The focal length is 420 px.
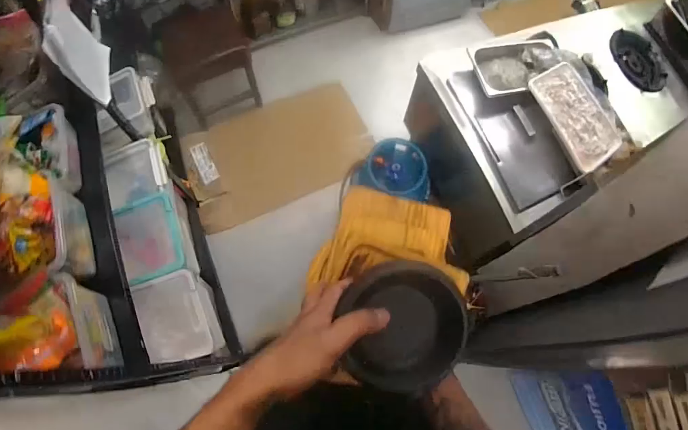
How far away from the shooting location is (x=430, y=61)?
3.811 ft

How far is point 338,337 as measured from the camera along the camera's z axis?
353mm

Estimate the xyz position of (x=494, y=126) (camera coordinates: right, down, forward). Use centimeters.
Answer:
(42.4, -23.8, 109.9)

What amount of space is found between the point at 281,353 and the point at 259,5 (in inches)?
76.15

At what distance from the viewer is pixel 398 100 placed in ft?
6.673

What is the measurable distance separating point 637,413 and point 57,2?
4.173 ft

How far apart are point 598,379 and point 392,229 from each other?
33.6cm

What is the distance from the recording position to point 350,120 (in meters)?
1.987

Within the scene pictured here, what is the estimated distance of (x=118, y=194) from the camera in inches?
44.30

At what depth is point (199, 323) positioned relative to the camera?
3.186ft

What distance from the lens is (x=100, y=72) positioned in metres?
0.876

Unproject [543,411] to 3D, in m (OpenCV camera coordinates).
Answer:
(0.324, 0.325, 0.571)

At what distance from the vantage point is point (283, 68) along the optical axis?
1927 millimetres

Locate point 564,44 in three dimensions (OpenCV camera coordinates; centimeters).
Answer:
(81.4, -59.2, 127.8)

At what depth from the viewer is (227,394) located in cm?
33.8
